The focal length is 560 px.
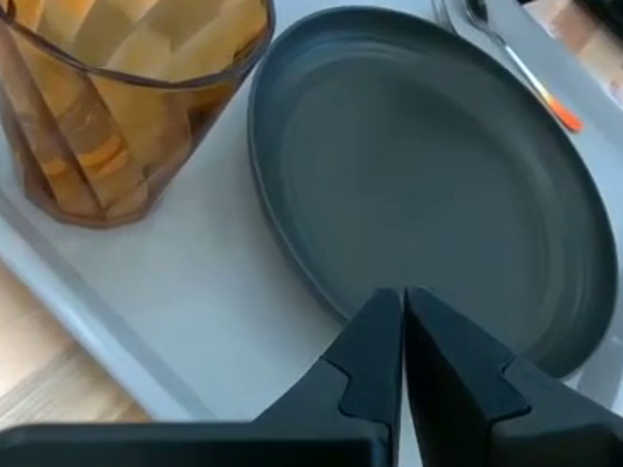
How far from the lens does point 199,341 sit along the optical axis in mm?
247

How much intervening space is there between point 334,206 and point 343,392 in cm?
24.4

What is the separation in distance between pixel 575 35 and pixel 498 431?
23.59 inches

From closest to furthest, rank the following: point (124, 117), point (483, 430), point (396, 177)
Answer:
1. point (483, 430)
2. point (124, 117)
3. point (396, 177)

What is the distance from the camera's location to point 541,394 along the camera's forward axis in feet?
0.208

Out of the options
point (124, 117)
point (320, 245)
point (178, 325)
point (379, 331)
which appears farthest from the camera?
point (320, 245)

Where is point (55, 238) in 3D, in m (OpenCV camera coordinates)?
(-0.107, 0.002, 0.241)

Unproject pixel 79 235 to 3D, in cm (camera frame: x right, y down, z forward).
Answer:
(-9.9, 0.1, 24.6)

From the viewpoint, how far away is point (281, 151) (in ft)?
1.006

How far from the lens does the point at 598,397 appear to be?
30.9 centimetres

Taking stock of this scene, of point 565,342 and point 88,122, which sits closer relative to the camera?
point 88,122

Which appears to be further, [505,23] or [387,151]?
[505,23]

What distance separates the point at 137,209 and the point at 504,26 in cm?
39.3

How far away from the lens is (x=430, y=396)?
84mm

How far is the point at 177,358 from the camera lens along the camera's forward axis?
24.0cm

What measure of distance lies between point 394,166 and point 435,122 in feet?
0.204

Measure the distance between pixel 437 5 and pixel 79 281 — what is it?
0.370 m

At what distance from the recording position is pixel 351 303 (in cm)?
28.2

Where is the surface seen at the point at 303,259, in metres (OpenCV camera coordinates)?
(-0.003, 0.013, 0.277)

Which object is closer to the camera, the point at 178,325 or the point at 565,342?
the point at 178,325

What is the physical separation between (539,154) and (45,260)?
1.067 feet

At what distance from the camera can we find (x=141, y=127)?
19.0cm

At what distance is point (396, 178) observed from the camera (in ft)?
1.104
